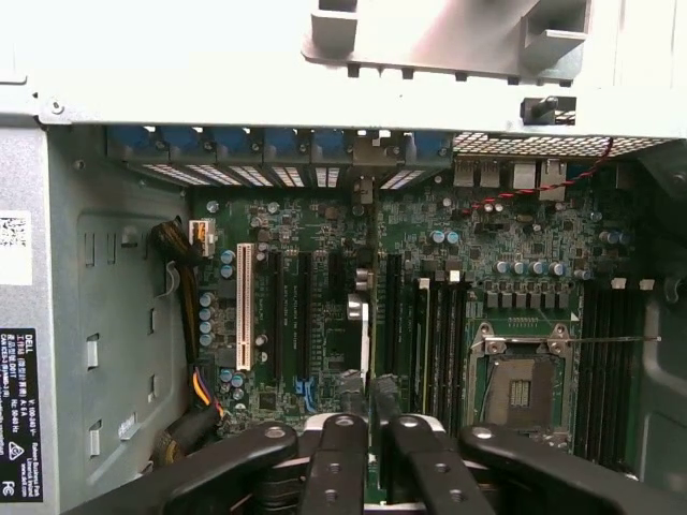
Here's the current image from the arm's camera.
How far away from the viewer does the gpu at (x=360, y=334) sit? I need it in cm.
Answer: Roughly 23.6cm
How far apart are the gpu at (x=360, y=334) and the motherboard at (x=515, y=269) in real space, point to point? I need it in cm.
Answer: Roughly 13.0cm
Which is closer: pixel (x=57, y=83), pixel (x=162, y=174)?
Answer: Pixel (x=57, y=83)
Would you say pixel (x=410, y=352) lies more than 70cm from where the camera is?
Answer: No
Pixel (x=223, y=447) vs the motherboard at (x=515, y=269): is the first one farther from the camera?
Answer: No
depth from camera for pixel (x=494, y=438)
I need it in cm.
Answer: Roughly 9.9cm
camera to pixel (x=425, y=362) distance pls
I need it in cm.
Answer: Roughly 27.6cm
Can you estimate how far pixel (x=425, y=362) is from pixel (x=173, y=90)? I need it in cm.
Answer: Roughly 21.4cm
